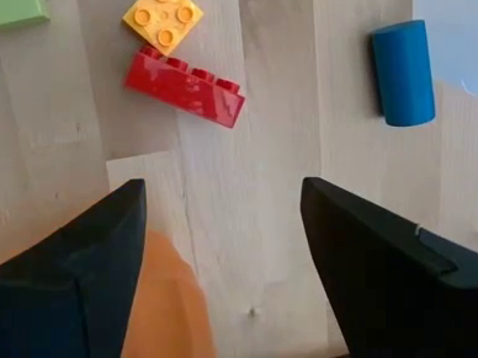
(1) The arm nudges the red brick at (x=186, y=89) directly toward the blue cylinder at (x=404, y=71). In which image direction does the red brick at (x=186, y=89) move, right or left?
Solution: right
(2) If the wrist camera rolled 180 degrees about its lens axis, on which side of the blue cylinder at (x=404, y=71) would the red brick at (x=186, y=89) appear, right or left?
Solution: right
